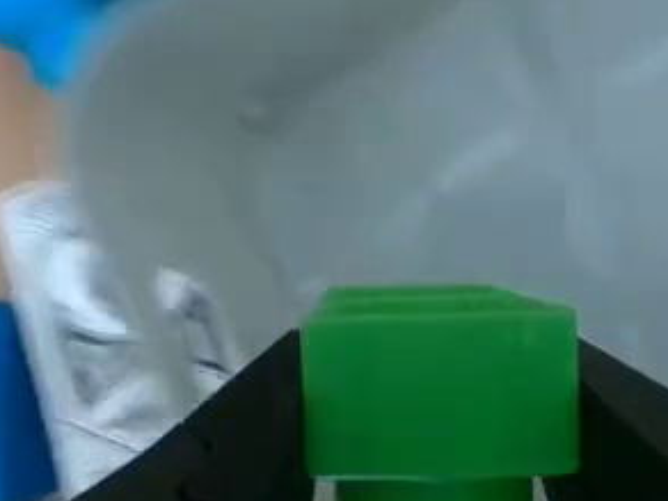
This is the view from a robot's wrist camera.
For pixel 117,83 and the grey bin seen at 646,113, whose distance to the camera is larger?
The grey bin seen at 646,113.
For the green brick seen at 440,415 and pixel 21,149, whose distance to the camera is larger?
Pixel 21,149.
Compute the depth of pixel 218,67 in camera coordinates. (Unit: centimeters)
16.2cm.
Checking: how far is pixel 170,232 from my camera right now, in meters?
0.161m.
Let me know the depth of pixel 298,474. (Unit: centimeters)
8.1cm.
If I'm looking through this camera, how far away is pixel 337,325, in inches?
3.4in.
